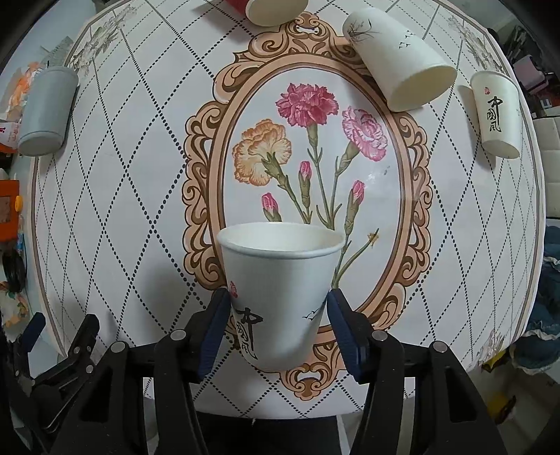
Between the white paper cup at (280, 290) and the desk at (115, 196), the one lying at greater depth is the desk.
Relative to the camera, point (189, 278) sits at a depth of 167 mm.
Measured from the camera, point (135, 216) is 162 mm away.
Point (371, 282) has a depth from the camera of 165 mm.
As far as I can tell, point (225, 125) is 151 mm from the camera.
